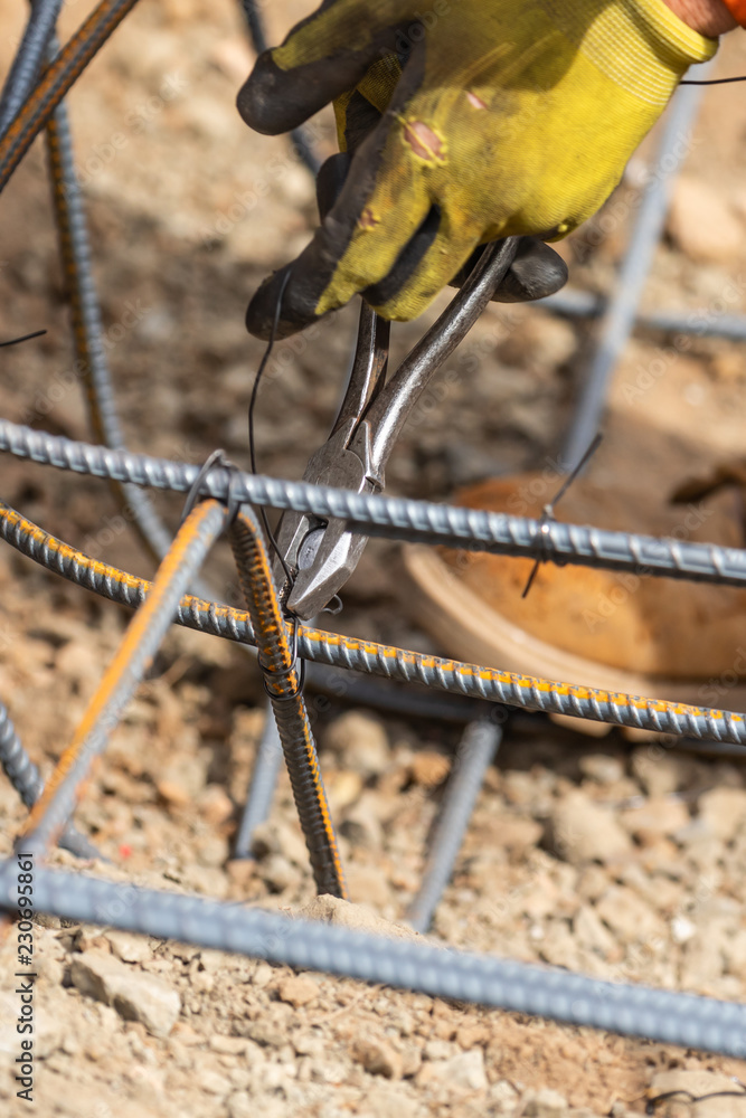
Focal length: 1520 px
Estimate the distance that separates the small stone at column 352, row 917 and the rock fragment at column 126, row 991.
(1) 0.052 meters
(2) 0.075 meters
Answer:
(2) 0.075 meters
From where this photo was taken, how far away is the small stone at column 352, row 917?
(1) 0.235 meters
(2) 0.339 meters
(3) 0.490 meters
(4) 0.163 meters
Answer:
(3) 0.490 meters
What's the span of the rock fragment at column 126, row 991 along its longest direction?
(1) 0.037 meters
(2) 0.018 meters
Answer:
(1) 0.037 meters
